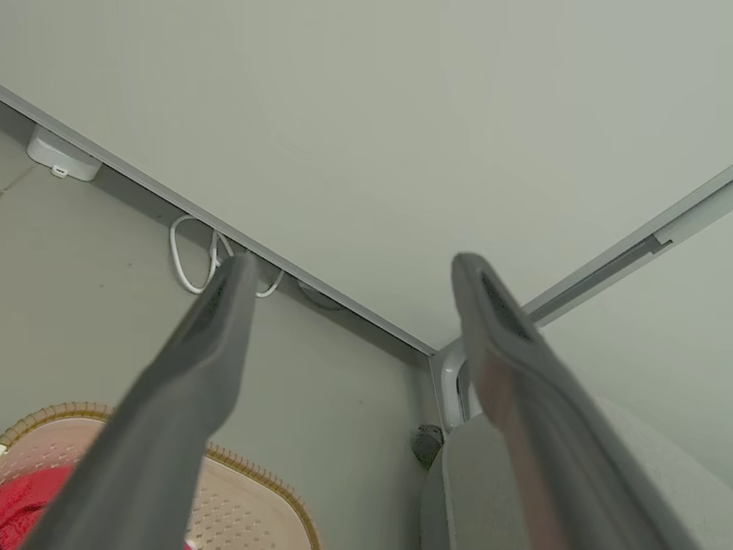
point <155, 183> z-depth (cm): 74
proximity winner point <599, 176> vs point <333, 323>: point <599, 176>
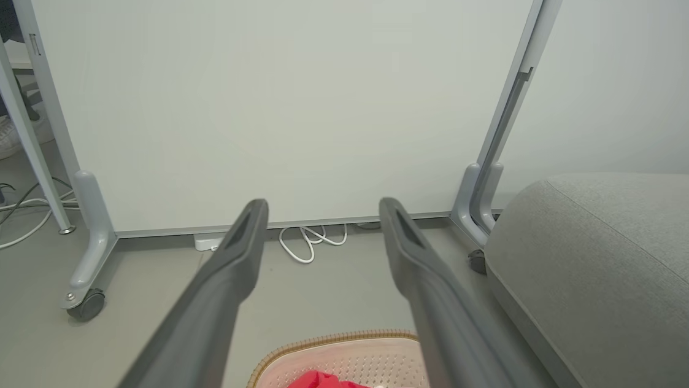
point <520, 35> z-depth (cm): 68
proximity winner point <661, 83> vs point <417, 35>: point <417, 35>
